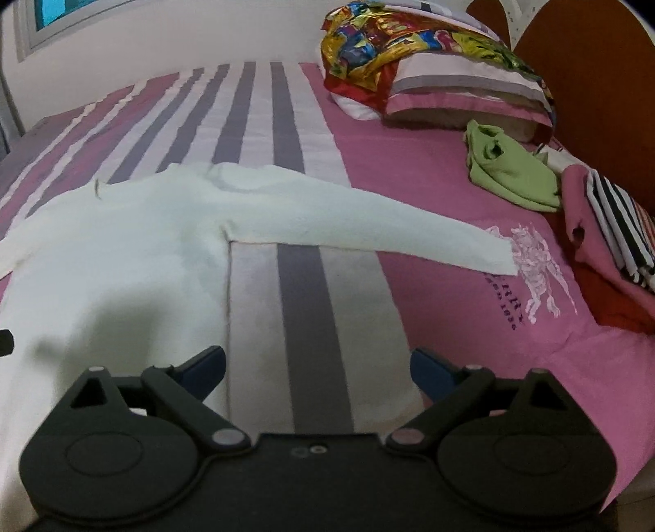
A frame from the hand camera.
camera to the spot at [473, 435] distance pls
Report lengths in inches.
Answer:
2.1 in
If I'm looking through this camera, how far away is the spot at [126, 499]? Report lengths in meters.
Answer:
0.032 m
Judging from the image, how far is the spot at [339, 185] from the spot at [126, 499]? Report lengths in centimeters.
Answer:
42.8 cm
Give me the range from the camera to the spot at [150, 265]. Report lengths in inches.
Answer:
12.1 in
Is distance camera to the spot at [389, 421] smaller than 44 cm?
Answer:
yes
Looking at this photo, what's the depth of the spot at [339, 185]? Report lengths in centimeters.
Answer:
42.1 cm
